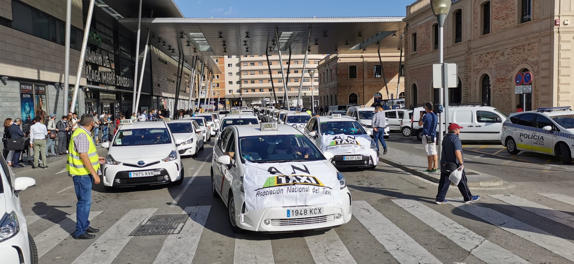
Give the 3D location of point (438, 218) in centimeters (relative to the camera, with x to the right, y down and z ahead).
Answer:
(246, 141, 682)

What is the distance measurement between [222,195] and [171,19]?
24.6 m

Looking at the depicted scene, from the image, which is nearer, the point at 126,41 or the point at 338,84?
the point at 126,41

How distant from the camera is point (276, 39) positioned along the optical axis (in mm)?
32969

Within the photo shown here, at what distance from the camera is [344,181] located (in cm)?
620

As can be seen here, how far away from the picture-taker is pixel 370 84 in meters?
61.0

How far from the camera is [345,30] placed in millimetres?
32750

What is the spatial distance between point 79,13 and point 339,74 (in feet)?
132

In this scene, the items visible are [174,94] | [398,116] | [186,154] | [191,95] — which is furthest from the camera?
[174,94]

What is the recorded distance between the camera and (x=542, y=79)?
70.1 ft

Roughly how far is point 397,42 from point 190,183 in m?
36.6

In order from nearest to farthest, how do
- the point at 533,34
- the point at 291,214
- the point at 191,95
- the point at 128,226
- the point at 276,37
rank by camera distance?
the point at 291,214, the point at 128,226, the point at 533,34, the point at 276,37, the point at 191,95

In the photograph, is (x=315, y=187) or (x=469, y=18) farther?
(x=469, y=18)

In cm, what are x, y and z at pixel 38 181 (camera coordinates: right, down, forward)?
(-680, 136, 1148)

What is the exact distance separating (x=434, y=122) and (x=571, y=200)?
3.55 meters

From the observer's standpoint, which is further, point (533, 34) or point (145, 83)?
point (145, 83)

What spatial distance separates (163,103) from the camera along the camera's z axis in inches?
2095

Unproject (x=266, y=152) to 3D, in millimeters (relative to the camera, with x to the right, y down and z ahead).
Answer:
(-337, 348, 6973)

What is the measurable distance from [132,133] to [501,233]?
8.86 m

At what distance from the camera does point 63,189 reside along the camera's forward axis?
10.3 meters

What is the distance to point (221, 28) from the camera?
30.8m

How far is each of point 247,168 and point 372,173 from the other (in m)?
6.09

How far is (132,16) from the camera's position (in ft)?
114
